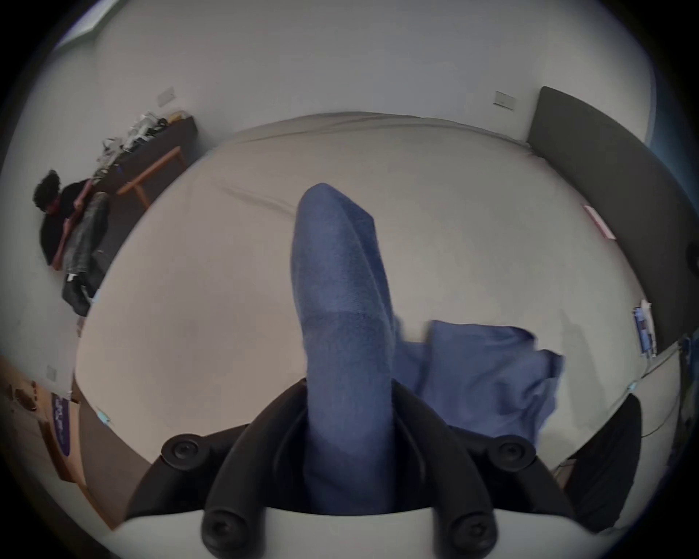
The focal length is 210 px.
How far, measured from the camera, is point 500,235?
357 mm

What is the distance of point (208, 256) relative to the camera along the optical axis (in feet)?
1.152

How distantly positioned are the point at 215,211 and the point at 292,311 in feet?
1.244

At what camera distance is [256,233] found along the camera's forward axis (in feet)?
1.242

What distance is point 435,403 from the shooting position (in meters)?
0.197

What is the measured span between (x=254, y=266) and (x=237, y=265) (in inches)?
1.45

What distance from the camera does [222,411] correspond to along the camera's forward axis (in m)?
0.200

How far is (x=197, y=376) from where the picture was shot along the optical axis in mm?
224

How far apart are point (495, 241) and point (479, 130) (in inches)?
43.67

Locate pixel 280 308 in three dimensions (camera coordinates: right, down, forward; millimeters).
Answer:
(-99, 41, 284)

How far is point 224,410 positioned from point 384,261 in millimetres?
321

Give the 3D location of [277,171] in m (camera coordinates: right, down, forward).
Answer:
(-0.214, -0.321, 0.534)

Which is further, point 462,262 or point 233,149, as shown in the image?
point 233,149

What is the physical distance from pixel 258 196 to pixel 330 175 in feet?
0.631

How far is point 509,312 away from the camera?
0.263m

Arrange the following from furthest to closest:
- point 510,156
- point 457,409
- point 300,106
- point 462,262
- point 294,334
point 300,106 → point 510,156 → point 462,262 → point 294,334 → point 457,409

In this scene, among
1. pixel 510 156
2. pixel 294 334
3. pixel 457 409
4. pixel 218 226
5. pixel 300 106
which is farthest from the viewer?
pixel 300 106

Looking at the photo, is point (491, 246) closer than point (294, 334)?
No

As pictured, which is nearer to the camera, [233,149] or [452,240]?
[452,240]

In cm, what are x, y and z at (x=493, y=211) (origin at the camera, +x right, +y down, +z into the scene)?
(34.6, -16.7, 40.2)

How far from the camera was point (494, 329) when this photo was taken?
0.248m

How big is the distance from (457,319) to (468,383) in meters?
0.091

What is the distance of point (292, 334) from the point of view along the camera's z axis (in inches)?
10.30
